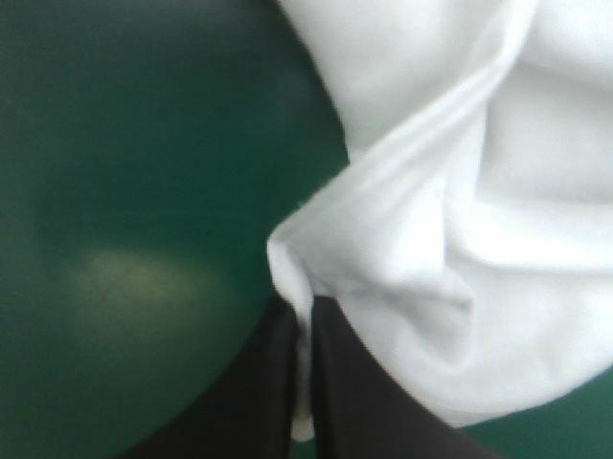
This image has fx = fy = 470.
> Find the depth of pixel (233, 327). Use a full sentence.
The estimated depth of pixel (233, 327) from the camera is 11.8 centimeters.
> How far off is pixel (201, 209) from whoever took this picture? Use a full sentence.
The range from the camera to pixel (201, 209) is 10.6 centimeters.
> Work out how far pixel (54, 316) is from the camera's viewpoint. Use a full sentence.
Pixel (54, 316) is at a depth of 11.1 centimeters.
